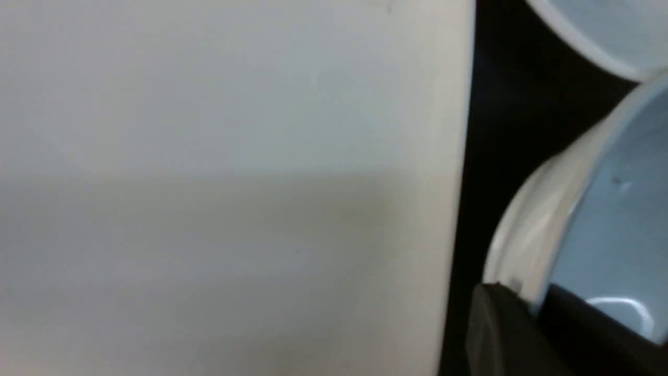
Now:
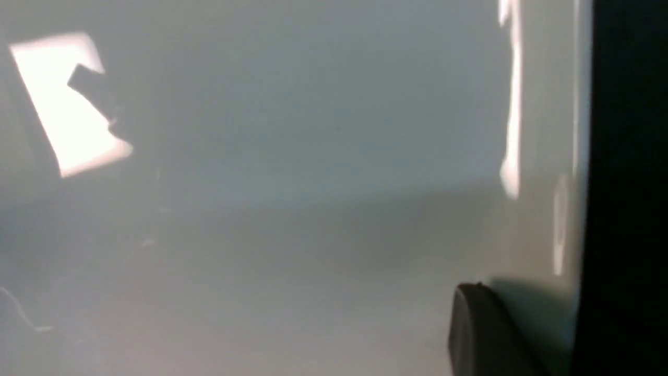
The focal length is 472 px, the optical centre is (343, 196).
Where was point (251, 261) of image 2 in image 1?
[205, 338]
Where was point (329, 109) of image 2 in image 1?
[286, 234]
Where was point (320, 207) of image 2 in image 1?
[270, 300]
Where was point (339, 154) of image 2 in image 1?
[290, 265]
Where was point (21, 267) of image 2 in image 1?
out of view
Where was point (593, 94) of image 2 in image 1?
[455, 246]
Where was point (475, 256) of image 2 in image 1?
[376, 335]
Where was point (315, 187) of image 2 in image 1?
[268, 286]
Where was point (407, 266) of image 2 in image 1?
[329, 341]
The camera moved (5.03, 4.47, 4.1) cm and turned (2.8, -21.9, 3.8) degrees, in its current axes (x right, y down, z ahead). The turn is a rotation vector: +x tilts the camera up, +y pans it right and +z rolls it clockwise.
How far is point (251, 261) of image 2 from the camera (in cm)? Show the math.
In image 1: (205, 338)
Lens distortion: small
Without the rotation = (205, 338) rotated by (-2.8, 21.9, -3.8) degrees = (399, 361)
Disparity in x = 399 - 251 = 148 px
Pixels from centre = 399 - 343 = 56 px
Depth = (focal length * move right - pixels from centre * move ahead) / disparity = (472 * 5.03 - 56 * 4.1) / 148 = (2374.16 - 229.6) / 148 = 2144.56 / 148 = 14.5 cm
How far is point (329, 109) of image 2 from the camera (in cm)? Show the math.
In image 1: (286, 234)
Lens distortion: small
Without the rotation = (286, 234) rotated by (-2.8, 21.9, -3.8) degrees = (473, 257)
Disparity in y = 257 - 109 = 148 px
Pixels from centre = 257 - 196 = 61 px
Depth = (focal length * move down - pixels from centre * move ahead) / disparity = (472 * 4.47 - 61 * 4.1) / 148 = (2109.84 - 250.1) / 148 = 1859.74 / 148 = 12.6 cm
